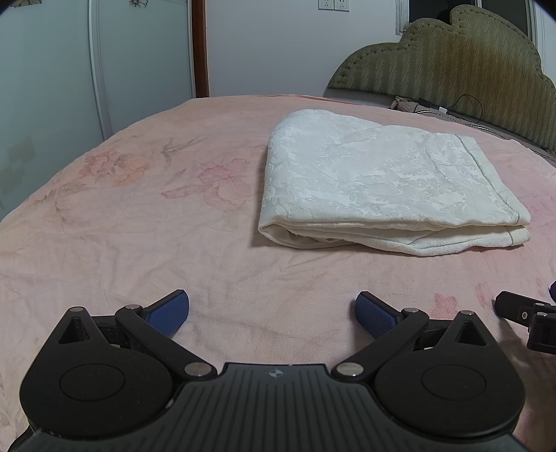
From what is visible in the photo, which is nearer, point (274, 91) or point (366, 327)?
point (366, 327)

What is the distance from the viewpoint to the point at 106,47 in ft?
1.885

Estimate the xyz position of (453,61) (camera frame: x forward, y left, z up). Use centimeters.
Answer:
(93.7, -99.6, 94.9)

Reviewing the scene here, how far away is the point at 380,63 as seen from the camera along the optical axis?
1.081 meters

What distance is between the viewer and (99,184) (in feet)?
0.791

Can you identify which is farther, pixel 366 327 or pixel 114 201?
pixel 114 201

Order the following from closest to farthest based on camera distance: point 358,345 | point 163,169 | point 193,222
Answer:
point 358,345, point 193,222, point 163,169

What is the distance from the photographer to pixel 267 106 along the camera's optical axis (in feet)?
1.679

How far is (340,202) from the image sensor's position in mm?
166

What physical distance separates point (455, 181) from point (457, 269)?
10.4cm

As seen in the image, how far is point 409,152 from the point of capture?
26.0cm

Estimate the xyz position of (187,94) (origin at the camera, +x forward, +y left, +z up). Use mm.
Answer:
(1235, 480, 768)

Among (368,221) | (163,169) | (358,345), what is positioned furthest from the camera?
(163,169)

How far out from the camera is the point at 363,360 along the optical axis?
6.4 centimetres

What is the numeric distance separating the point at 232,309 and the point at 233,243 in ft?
0.182

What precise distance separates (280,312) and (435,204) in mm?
143

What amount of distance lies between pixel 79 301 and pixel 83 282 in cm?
1.6

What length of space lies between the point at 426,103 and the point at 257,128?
4.012ft

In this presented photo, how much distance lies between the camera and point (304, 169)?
0.646 ft

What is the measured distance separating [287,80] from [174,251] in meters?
1.414

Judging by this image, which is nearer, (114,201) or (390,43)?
(114,201)

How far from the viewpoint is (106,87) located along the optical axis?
25.65 inches

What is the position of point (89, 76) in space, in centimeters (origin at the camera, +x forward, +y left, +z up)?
(54.3, 57.9, 48.8)
